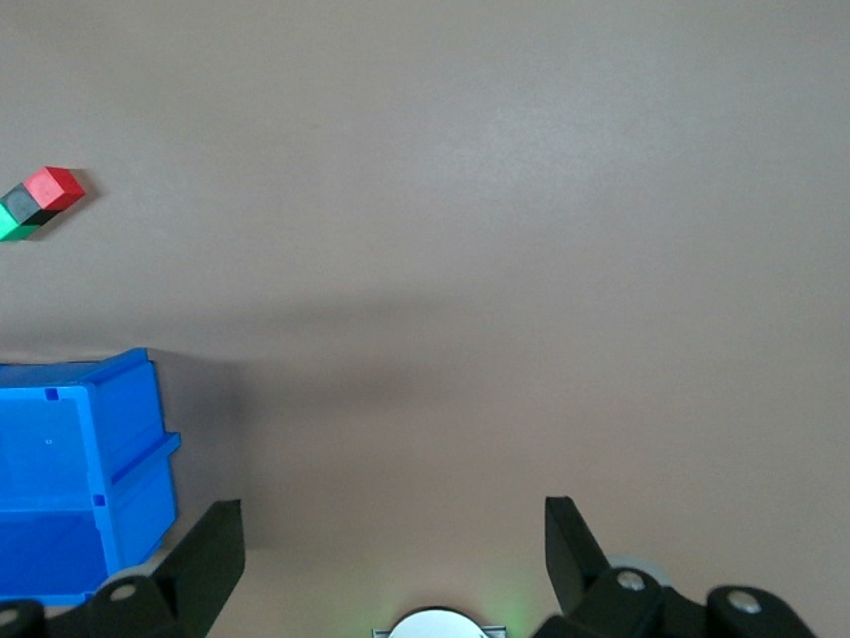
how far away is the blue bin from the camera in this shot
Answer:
About 52.2 centimeters
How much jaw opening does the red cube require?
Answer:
About 4.8 centimeters
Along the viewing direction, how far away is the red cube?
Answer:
About 57.2 centimeters
